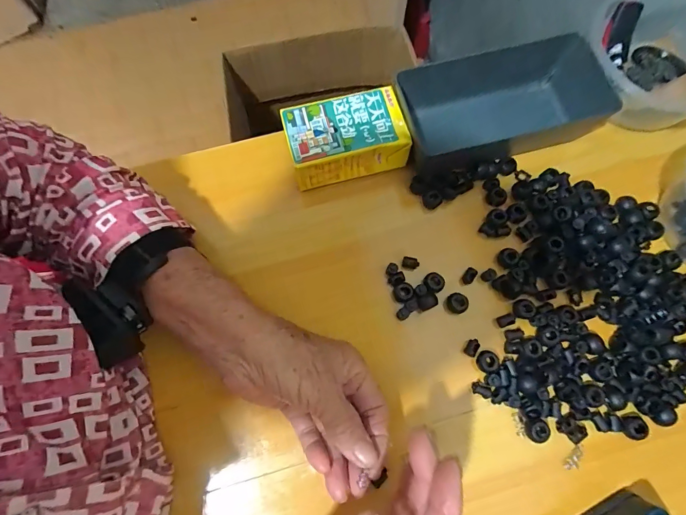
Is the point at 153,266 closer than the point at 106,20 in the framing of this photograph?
Yes

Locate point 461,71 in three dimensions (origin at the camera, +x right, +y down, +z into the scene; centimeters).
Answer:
(11.3, -17.6, 34.3)

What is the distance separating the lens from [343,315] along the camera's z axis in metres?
0.32

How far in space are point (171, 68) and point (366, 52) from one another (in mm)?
779

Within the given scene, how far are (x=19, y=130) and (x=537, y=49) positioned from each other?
42.9 cm

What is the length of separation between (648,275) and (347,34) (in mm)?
656

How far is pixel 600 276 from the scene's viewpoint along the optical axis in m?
0.31

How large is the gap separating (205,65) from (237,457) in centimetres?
126.5

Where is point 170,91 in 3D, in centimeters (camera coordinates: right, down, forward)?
(-59.3, -57.1, 124.2)

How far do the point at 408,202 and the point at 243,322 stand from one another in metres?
0.20

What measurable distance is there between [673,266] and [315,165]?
0.33 metres

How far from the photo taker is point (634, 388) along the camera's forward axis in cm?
28.9

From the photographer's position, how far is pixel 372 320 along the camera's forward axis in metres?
0.32

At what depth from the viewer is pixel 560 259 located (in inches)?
12.34

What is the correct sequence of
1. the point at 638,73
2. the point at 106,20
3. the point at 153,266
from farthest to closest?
the point at 106,20 → the point at 638,73 → the point at 153,266

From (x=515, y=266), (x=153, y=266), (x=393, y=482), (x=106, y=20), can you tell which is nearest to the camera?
(x=153, y=266)

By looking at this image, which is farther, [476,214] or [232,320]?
[476,214]

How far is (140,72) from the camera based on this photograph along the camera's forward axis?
1173 mm

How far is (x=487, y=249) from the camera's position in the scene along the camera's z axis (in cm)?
33.5

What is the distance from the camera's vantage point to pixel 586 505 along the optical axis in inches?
10.67

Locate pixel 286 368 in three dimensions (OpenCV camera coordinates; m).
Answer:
(-0.035, 0.070, 0.226)

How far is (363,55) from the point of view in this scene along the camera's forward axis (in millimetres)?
750

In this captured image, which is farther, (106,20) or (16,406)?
(106,20)
